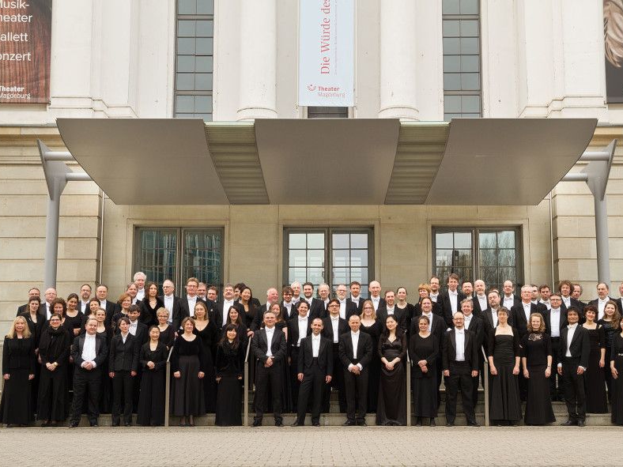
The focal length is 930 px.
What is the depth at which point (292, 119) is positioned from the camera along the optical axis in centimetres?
1532

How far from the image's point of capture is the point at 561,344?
15512 millimetres

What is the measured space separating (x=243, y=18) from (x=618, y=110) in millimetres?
8708

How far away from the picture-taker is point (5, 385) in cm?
1558

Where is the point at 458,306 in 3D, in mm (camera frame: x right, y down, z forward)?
(2611, 1309, 16491)

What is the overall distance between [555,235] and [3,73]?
41.8 ft

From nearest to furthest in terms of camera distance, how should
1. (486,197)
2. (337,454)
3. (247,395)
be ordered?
(337,454)
(247,395)
(486,197)

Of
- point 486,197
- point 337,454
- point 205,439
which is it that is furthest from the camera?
point 486,197

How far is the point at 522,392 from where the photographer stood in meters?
15.8

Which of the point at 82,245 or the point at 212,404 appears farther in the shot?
the point at 82,245

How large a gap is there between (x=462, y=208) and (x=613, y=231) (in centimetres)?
328

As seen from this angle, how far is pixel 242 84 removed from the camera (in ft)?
69.4

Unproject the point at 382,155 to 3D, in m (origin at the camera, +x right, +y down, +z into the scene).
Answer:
(1.26, -1.39, 16.53)

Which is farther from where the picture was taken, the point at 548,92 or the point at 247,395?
the point at 548,92

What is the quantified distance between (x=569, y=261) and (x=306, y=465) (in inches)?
458

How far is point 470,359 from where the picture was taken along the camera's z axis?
50.2ft

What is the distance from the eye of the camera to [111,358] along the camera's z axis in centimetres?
1542

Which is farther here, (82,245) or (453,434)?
(82,245)

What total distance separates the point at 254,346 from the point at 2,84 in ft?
31.4

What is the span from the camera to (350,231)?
827 inches

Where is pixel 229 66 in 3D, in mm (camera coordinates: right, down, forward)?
(-1920, -3916, 21831)

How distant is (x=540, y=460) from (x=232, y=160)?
8747 millimetres

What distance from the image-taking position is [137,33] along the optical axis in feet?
71.9
